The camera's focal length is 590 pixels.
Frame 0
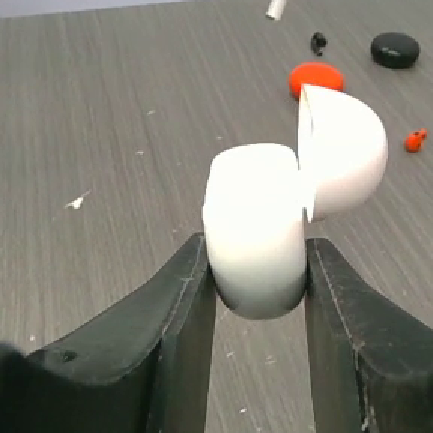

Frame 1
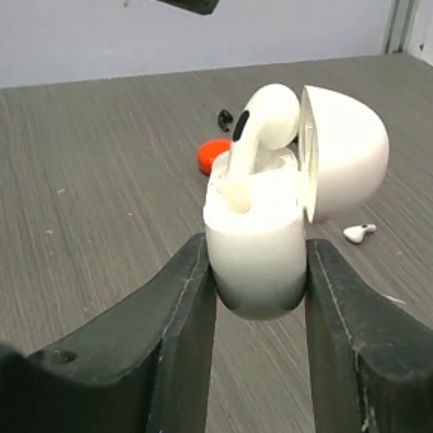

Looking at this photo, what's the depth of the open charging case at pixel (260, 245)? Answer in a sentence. The depth is 11.5 cm.
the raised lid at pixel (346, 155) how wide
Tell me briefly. Somewhere near 1.9 cm.
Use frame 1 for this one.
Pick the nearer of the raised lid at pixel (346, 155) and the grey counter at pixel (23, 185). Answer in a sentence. The closer one is the raised lid.
